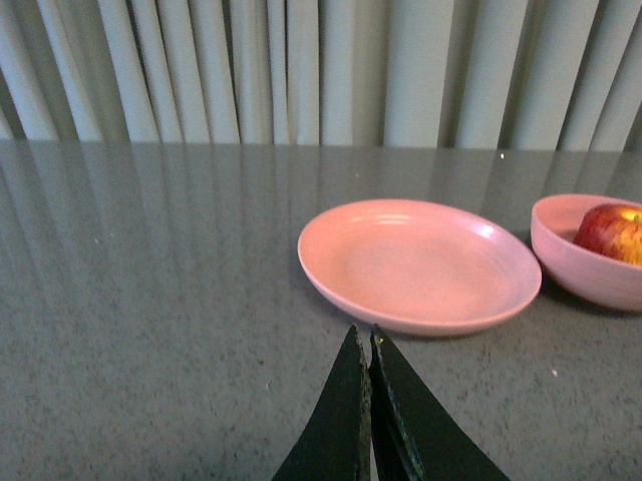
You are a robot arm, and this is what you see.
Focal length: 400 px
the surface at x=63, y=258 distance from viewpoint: 362 millimetres.
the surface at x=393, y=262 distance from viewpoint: 358 millimetres.
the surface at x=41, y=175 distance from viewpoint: 551 millimetres.
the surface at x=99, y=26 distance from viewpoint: 624 millimetres.
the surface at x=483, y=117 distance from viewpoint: 689 millimetres.
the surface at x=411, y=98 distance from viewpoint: 673 millimetres.
